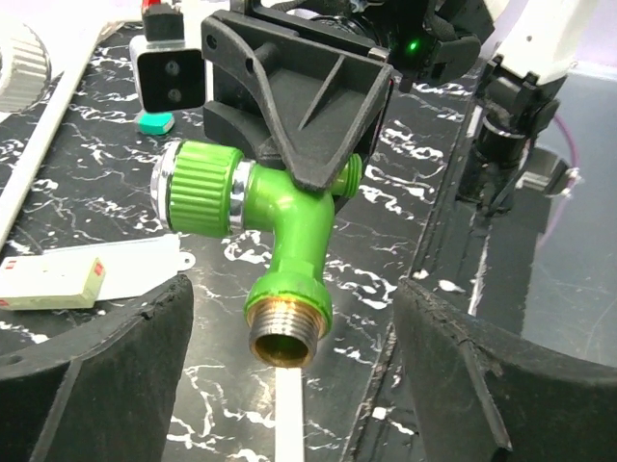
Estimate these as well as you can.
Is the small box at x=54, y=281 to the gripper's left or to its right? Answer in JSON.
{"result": "left"}

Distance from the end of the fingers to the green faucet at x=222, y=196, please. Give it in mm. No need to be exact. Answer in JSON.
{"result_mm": 40}

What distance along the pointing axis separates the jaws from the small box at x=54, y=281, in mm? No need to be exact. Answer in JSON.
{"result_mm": 166}

